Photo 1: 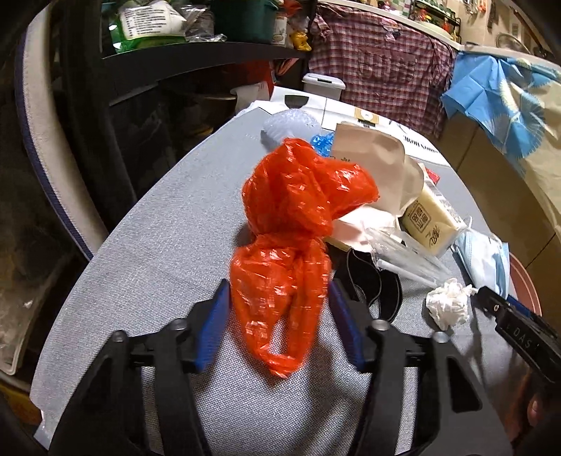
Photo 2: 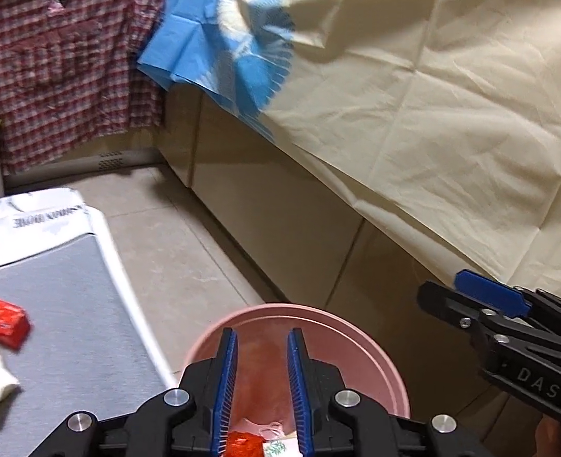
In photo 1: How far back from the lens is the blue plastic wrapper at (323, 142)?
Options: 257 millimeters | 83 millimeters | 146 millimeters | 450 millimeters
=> 257 millimeters
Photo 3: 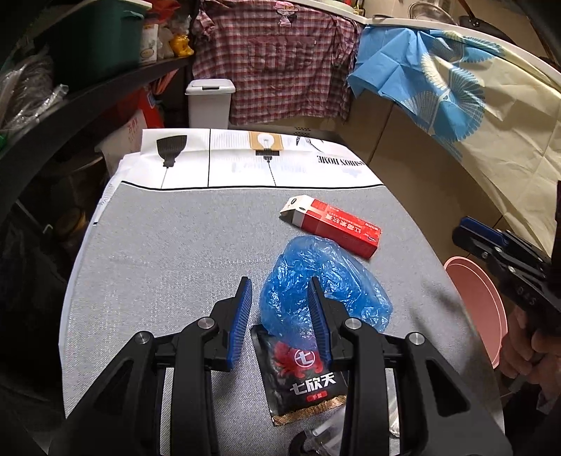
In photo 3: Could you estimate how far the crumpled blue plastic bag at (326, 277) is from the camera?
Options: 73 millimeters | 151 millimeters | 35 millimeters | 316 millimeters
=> 151 millimeters
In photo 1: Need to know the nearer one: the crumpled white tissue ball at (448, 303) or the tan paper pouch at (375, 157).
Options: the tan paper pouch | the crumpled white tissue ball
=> the crumpled white tissue ball
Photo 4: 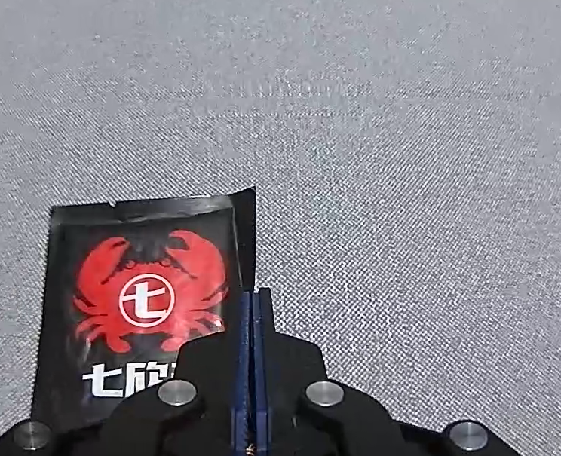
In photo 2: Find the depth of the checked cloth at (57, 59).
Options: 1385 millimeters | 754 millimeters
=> 754 millimeters
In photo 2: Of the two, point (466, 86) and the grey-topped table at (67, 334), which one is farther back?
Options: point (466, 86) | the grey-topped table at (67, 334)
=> point (466, 86)
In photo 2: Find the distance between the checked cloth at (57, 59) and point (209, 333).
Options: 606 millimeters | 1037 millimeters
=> 1037 millimeters
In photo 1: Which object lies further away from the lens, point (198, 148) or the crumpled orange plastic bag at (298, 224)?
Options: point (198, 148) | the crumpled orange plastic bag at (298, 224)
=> point (198, 148)
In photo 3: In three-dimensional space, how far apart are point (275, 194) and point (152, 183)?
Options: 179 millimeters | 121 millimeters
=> 179 millimeters
